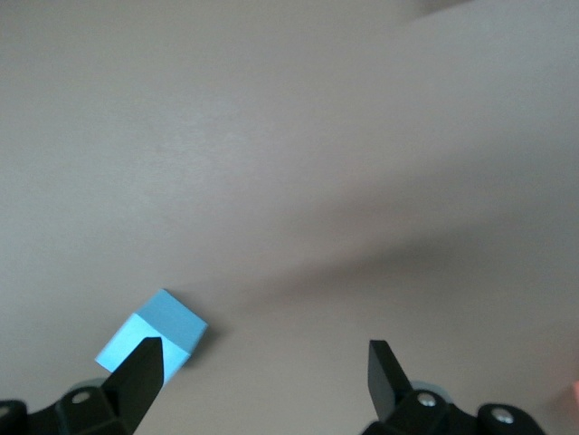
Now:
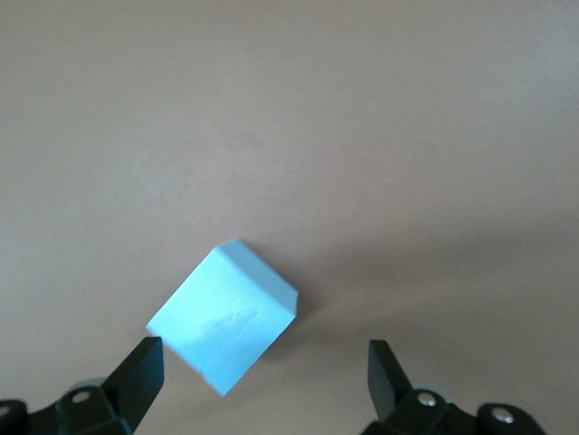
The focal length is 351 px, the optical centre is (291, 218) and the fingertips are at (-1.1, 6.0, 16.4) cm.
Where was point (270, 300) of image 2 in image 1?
[172, 343]
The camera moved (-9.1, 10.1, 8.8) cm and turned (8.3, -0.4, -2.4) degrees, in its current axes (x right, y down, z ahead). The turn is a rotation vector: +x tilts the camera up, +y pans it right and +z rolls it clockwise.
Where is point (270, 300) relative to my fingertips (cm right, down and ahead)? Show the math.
Same point in image 1: (172, 343)
Lens distortion: small
With the camera's turn undone = (172, 343) rotated by (-8.3, 0.4, 2.4) degrees = (161, 398)
Disparity in x = 161 - 270 = -109 px
Pixels from centre = 161 - 291 = -130 px
Depth = (focal length * move right - pixels from centre * move ahead) / disparity = (351 * (-9.1) - (-130) * 8.8) / (-109) = (-3194.1 - (-1144)) / (-109) = -2050.1 / (-109) = 18.8 cm
Right of the camera = (x - centre x) * depth / focal length = (270 - 291) * 18.8 / 351 = -1.1 cm
Down from the camera = (y - centre y) * depth / focal length = (300 - 218) * 18.8 / 351 = 4.4 cm
Offset = (right, down, depth) - fingertips = (-1.1, 4.4, 18.8) - (-1.1, 6.0, 16.4) = (0.0, -1.6, 2.4) cm
Would the fingertips close on that exact spot? no
